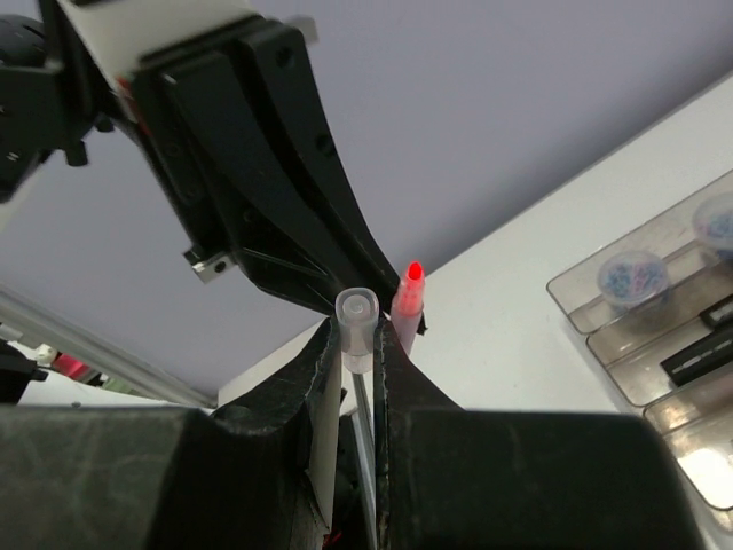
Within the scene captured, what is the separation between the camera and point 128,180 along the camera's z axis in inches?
21.13

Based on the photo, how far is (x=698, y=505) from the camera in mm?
332

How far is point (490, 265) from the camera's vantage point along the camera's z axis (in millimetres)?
609

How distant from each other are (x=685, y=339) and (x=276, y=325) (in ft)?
1.785

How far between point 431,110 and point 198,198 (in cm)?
44.9

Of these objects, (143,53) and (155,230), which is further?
(155,230)

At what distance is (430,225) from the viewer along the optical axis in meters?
0.663

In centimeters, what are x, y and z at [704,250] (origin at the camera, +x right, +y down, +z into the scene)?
(30.7, -2.1, 41.4)

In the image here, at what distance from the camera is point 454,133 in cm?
58.8

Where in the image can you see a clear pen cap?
[356, 317]

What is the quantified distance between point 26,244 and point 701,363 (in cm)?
73.7

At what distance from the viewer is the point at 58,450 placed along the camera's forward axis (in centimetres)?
3.2

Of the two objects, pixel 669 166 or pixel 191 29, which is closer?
pixel 191 29

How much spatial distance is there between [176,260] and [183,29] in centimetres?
51.1

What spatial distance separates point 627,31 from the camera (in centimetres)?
55.3

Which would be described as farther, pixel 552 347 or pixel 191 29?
pixel 552 347

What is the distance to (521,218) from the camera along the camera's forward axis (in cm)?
62.9

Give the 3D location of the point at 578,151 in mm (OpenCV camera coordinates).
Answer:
(290, -172, 637)
